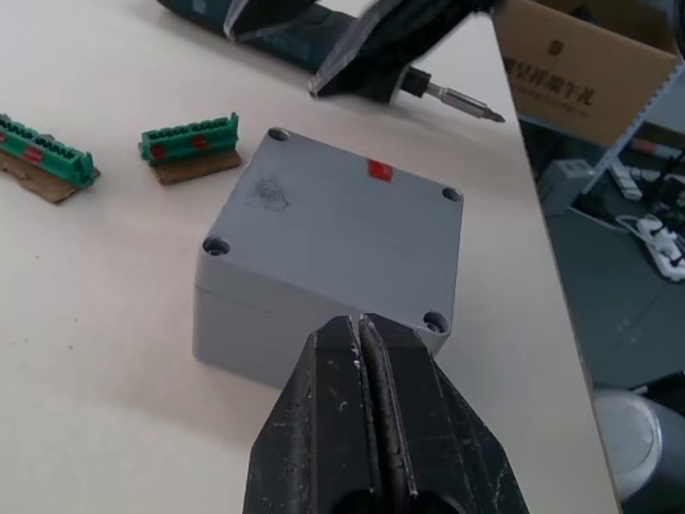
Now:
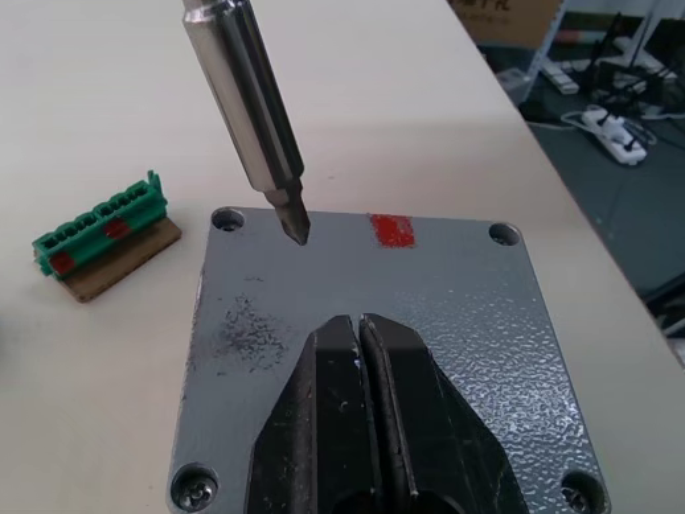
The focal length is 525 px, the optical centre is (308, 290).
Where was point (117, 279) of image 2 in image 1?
[189, 177]
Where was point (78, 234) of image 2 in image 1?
[173, 137]
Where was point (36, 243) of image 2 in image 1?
[144, 134]
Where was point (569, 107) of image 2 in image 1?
[627, 211]
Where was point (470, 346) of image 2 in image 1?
[404, 243]
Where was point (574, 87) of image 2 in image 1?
[637, 194]
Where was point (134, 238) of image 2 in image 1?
[208, 155]
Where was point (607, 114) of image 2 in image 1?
[662, 226]
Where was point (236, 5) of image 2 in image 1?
moved
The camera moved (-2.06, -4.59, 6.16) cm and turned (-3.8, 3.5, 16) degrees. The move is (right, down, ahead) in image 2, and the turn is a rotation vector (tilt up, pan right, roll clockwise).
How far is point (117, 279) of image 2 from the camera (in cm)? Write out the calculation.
In image 1: (189, 177)
Lens distortion: small
Corrected for the turn = (189, 177) rotated by (3.8, -3.5, -16) degrees = (121, 181)
Disparity in y = 181 − 279 = -98 px
Pixels from centre = 181 − 290 = -109 px
Depth = (focal length × move down − pixels from centre × move ahead) ÷ disparity = (525 × (-4.59) − (-109) × 6.16) ÷ (-98) = (-2409.75 − (-671.44)) ÷ (-98) = -1738.31 ÷ (-98) = 17.7 cm
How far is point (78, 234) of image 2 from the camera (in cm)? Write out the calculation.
In image 1: (173, 137)
Lens distortion: small
Corrected for the turn = (173, 137) rotated by (3.8, -3.5, -16) degrees = (92, 145)
Disparity in y = 145 − 234 = -89 px
Pixels from centre = 145 − 290 = -145 px
Depth = (focal length × move down − pixels from centre × move ahead) ÷ disparity = (525 × (-4.59) − (-145) × 6.16) ÷ (-89) = (-2409.75 − (-893.2)) ÷ (-89) = -1516.55 ÷ (-89) = 17.0 cm
